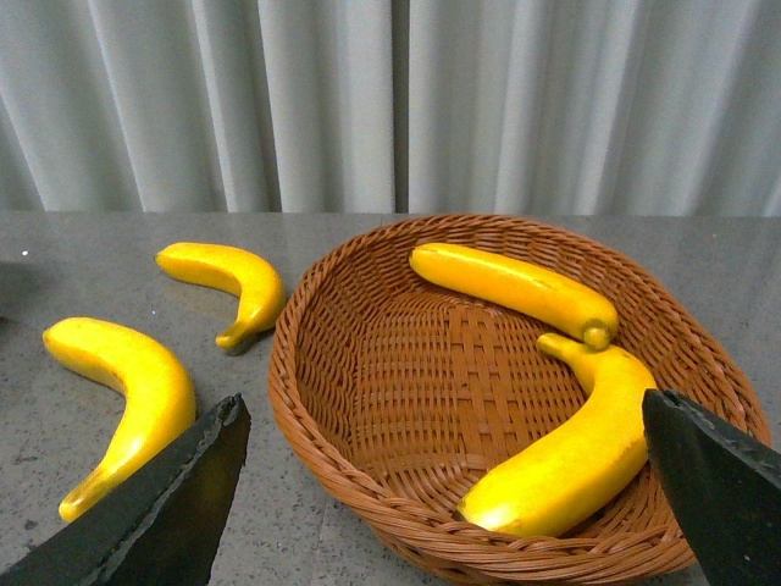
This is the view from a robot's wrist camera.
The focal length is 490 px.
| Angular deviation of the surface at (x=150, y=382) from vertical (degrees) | 88° |
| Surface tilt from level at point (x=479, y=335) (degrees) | 2° |
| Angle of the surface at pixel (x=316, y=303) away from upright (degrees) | 22° |
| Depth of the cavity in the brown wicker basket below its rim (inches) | 2.3 inches |
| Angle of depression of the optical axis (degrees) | 29° |
